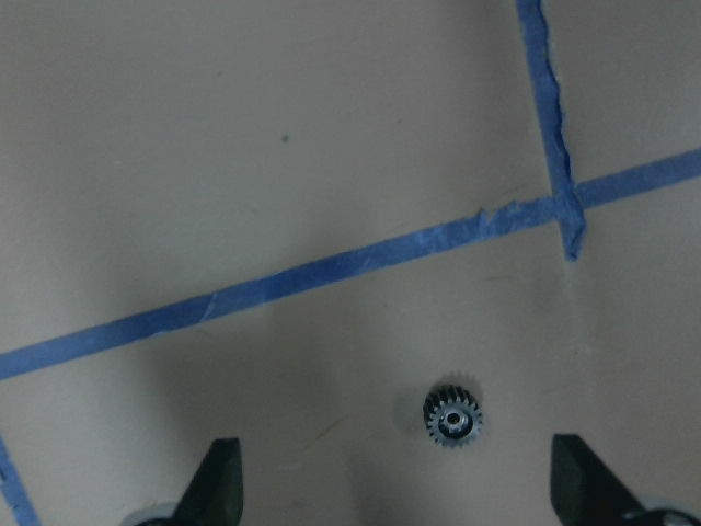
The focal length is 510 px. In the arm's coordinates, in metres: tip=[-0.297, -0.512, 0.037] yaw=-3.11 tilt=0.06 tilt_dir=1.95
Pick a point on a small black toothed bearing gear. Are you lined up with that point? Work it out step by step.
Small black toothed bearing gear: at (451, 410)
Where the gripper would land: (383, 392)
Error right in the picture ≈ 0.025 m
Error up in the picture ≈ -0.005 m
Picture right, in the arm's axes = (cos(yaw), sin(yaw)) = (cos(-3.11), sin(-3.11)) = (-1.000, -0.032)
Picture up, in the arm's axes = (-sin(yaw), cos(yaw)) = (0.032, -1.000)
Move = error right × picture right + error up × picture up = 0.025 × (-1.000, -0.032) + (-0.005) × (0.032, -1.000) = (-0.025, 0.004) m
Target = tip + move = (-0.297, -0.512) + (-0.025, 0.004) = (-0.322, -0.508) m
Length of the move = √((-0.025)² + 0.004²) = 0.025 m
Lined up (within 0.02 m)? 0.025 ≥ 0.02, so no
